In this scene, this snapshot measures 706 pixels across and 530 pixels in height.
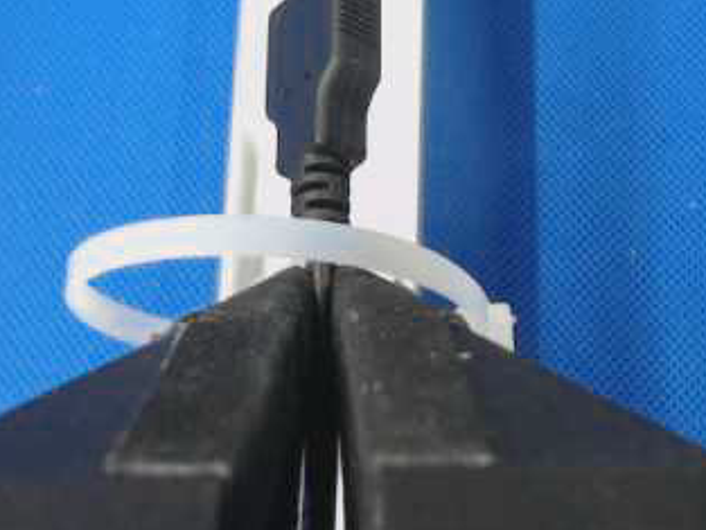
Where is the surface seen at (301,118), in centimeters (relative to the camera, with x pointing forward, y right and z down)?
(15.0, -0.5, -1.5)

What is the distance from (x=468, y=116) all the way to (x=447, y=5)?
2.3 cm

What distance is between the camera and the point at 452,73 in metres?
0.256

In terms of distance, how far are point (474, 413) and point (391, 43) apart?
0.123 meters

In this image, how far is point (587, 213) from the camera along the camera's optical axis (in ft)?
0.811

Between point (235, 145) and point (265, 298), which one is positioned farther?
point (235, 145)

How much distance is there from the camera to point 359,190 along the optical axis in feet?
0.687

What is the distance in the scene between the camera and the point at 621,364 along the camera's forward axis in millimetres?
236

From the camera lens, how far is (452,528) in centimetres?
8.6

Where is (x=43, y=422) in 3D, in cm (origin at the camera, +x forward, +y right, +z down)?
(10.3, -2.2, 1.1)

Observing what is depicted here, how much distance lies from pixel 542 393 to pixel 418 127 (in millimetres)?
109

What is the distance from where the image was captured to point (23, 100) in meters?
0.250

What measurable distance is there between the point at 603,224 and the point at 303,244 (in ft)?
0.361

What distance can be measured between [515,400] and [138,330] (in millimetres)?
92

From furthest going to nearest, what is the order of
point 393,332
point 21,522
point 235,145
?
point 235,145, point 393,332, point 21,522

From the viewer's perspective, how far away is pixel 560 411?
10.2cm

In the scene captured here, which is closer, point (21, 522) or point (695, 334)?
point (21, 522)

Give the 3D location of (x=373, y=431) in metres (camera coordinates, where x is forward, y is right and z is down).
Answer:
(0.099, 0.001, 0.011)

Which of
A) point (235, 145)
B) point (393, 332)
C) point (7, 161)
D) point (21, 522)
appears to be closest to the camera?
point (21, 522)

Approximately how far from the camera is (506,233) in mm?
244

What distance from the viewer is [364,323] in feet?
0.423

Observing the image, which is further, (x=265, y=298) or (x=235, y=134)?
(x=235, y=134)

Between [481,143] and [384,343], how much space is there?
0.436ft
